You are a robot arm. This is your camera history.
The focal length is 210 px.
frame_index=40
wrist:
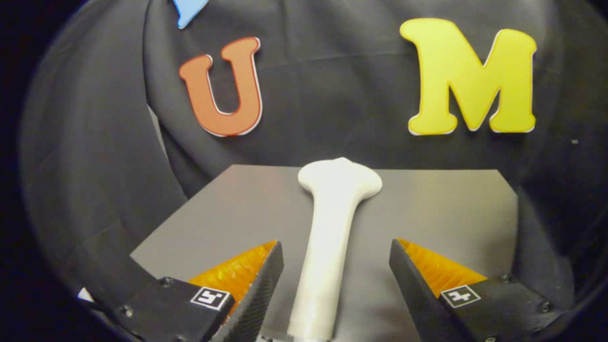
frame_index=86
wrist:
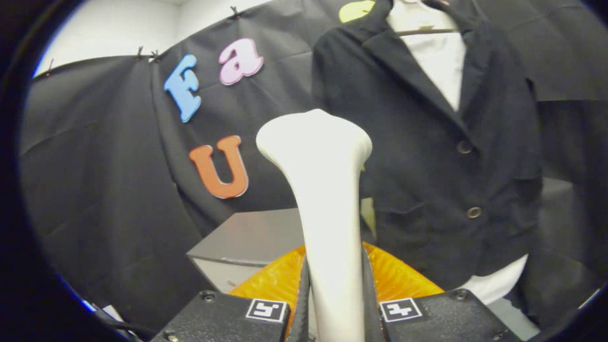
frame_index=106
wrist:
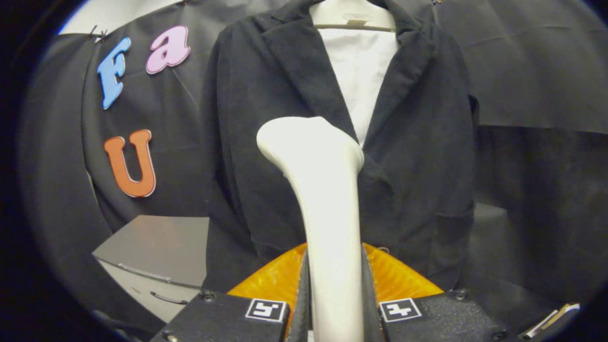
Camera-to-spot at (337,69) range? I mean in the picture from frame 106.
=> 246 millimetres.
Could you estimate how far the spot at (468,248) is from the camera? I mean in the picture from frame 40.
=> Its depth is about 152 millimetres.
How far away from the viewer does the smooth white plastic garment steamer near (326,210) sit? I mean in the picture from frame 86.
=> Estimated at 124 millimetres.
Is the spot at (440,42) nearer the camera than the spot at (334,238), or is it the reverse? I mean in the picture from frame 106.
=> The spot at (334,238) is closer.
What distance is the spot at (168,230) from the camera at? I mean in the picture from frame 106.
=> Around 494 millimetres.
